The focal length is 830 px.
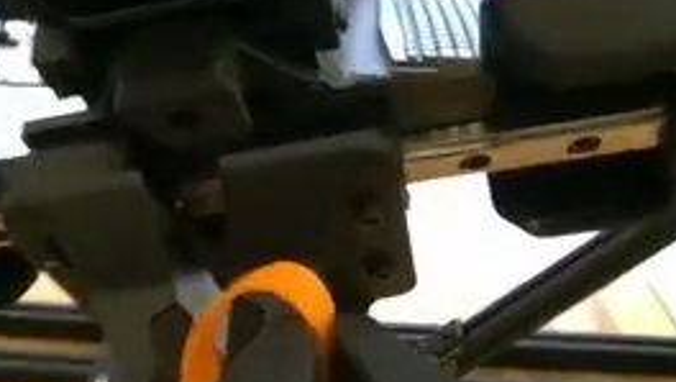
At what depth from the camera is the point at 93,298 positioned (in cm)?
15.0

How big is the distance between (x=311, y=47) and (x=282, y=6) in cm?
1.2

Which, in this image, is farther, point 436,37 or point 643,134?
point 436,37

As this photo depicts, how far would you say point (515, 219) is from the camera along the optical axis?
18.9 cm

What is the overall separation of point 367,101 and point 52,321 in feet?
1.510

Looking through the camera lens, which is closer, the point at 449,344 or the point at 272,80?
the point at 272,80

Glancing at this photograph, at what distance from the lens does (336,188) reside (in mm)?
146

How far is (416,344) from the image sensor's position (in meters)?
0.558

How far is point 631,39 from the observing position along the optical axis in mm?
140

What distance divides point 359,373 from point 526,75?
0.073 m

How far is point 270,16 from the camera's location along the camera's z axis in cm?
15.6

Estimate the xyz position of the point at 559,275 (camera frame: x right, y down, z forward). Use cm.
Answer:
(12.5, 4.9, 49.2)

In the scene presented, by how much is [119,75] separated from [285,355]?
82 millimetres

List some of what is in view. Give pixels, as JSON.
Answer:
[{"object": "orange band", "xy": [300, 290]}]

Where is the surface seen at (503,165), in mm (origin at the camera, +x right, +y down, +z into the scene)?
(32, -5, 169)

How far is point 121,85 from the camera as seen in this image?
0.498ft

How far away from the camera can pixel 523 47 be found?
0.143m

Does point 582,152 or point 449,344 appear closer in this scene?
point 582,152
